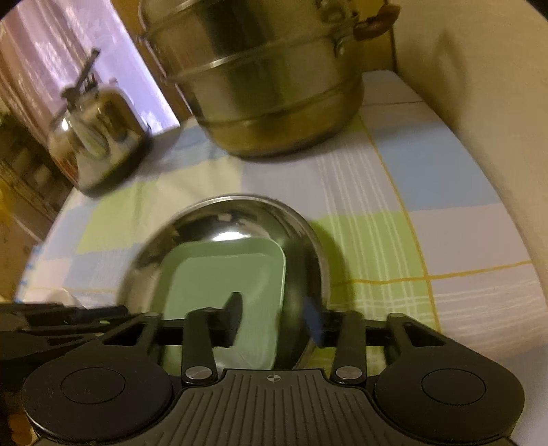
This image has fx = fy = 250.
What's the camera's distance to point x=385, y=65? No need to be exact. Write numbers in words.
forty centimetres
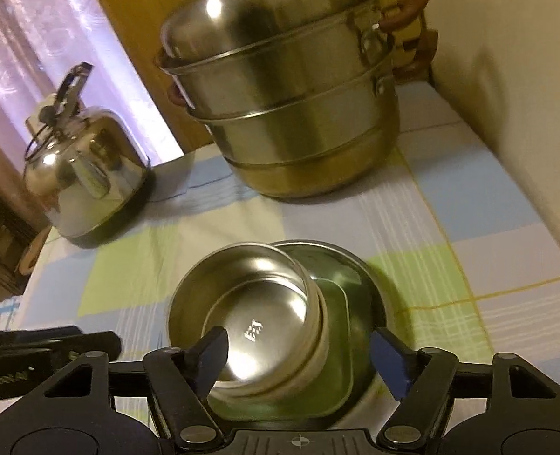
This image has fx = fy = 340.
What's the camera's distance to point x=96, y=39? No need to be exact. Write numbers in words.
one hundred eighteen centimetres
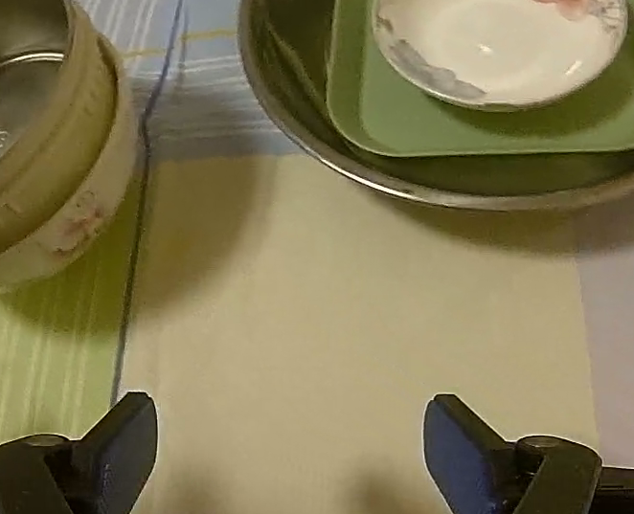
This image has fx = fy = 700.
What's the camera's distance to point x=516, y=12? No need to be exact. Write numbers in words.
twenty-eight centimetres
